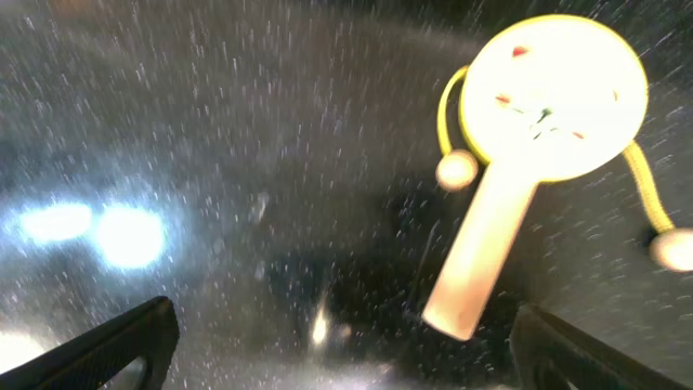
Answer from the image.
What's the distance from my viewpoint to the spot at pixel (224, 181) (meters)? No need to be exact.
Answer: about 0.14 meters
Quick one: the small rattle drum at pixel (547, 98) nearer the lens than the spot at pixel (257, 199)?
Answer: yes
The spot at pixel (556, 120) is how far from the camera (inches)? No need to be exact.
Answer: about 4 inches
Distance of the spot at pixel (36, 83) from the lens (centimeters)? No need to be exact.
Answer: about 16 centimeters
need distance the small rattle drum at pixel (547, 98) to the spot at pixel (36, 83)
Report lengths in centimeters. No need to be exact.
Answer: about 21 centimeters
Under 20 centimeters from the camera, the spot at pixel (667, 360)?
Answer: yes
